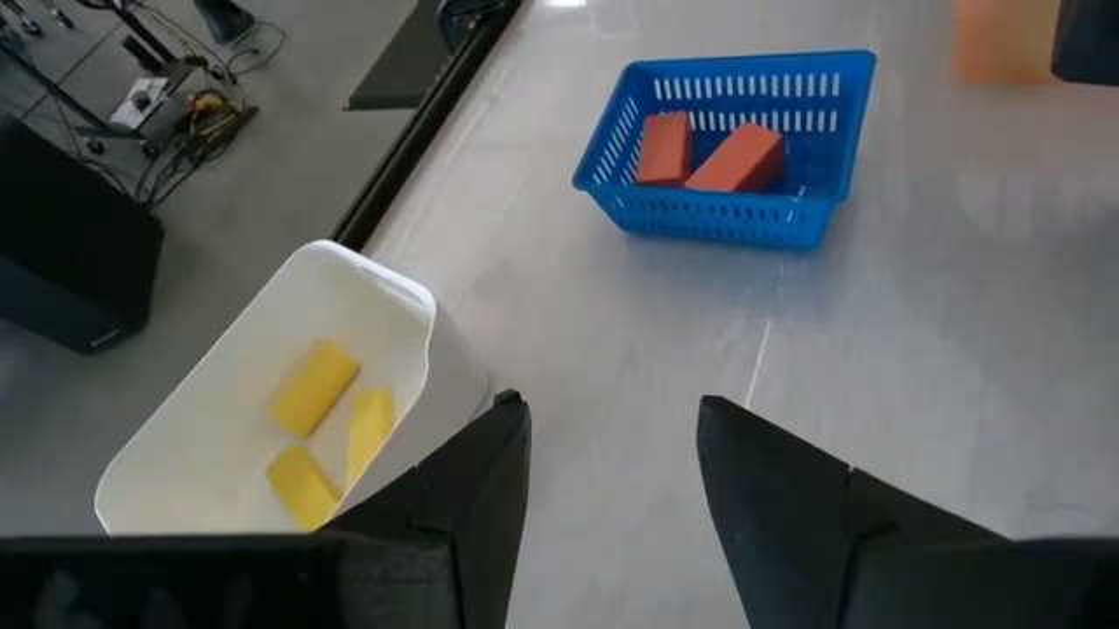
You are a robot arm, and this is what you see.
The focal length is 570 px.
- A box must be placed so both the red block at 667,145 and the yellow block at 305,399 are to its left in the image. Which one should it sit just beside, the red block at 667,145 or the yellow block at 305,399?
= the red block
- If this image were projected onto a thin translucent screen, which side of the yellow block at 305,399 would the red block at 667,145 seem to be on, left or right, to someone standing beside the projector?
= right
